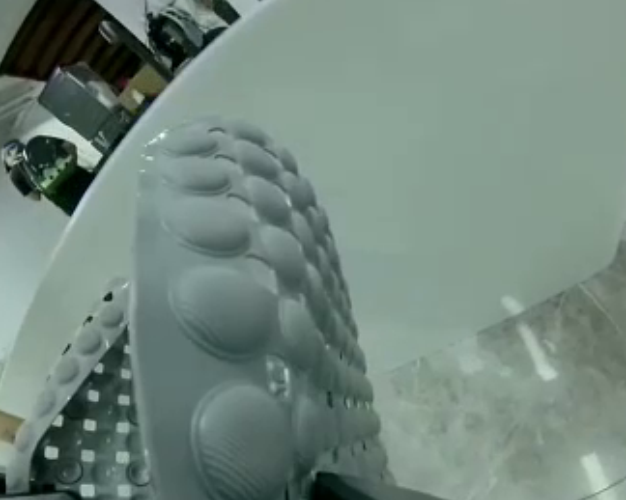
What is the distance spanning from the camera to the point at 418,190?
318mm

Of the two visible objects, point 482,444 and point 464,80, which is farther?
point 482,444

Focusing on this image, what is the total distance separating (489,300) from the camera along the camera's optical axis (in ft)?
1.41

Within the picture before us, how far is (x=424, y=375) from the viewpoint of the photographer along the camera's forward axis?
483mm

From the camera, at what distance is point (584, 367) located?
1.097 feet

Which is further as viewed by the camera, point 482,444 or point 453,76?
point 482,444

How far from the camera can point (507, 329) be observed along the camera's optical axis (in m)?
0.45

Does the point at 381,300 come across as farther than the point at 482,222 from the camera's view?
Yes

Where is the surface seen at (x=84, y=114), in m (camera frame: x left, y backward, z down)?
(2.364, -2.669, -1.581)

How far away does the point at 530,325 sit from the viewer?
17.04 inches

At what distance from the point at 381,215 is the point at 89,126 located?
3.69 m

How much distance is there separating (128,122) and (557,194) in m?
3.46

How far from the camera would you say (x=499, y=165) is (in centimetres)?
30.3

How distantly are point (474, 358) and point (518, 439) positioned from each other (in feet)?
0.52

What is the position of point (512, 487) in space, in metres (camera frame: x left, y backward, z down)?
(-0.300, -0.279, 0.323)

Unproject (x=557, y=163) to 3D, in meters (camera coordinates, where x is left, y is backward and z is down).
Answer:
(-0.284, -0.297, -0.120)

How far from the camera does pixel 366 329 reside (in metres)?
0.44

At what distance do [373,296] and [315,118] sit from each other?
23.6cm

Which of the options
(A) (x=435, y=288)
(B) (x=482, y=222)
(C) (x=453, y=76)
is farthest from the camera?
(A) (x=435, y=288)

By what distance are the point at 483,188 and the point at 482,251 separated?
94 millimetres

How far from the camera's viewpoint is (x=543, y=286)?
1.387 ft

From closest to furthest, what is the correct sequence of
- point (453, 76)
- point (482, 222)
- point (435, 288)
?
point (453, 76) → point (482, 222) → point (435, 288)

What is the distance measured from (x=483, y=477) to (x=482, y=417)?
0.317ft
